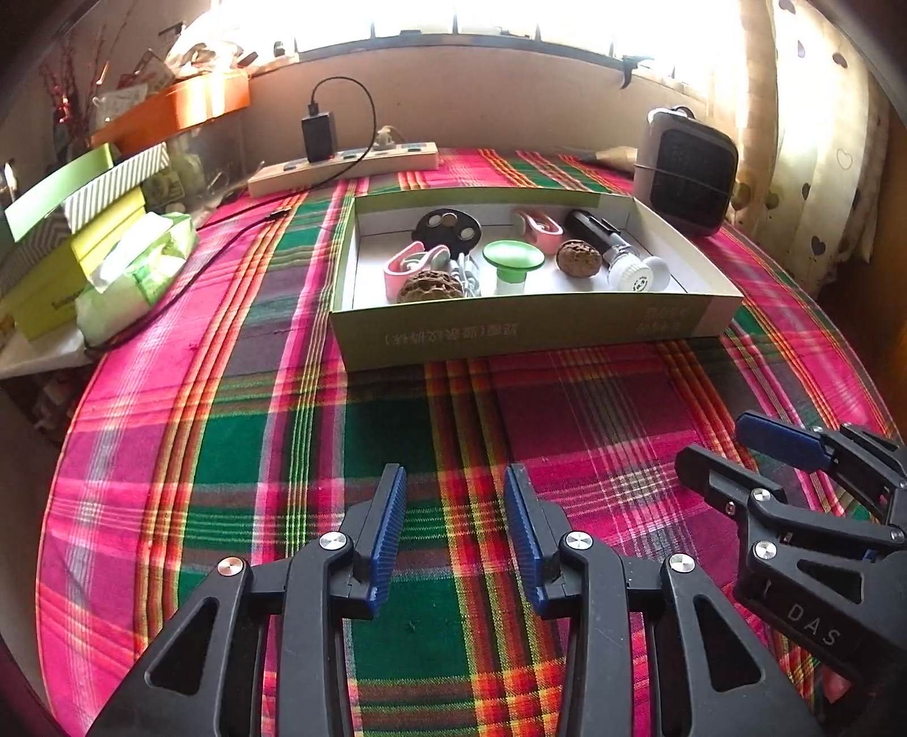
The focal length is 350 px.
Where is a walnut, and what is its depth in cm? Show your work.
Position in the image: (426, 285)
Opposite edges: (401, 287), (459, 282)
Apparent span = √((459 - 401)² + (287 - 282)²) = 58 px
Real span ≈ 2.7 cm
Distance = focal length × real span / apparent span = 350 × 2.7 / 58 = 16.3 cm
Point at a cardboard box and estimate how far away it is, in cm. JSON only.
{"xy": [559, 310], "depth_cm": 15.0}
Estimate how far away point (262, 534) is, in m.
0.111
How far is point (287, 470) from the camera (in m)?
0.129
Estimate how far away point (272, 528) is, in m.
0.113
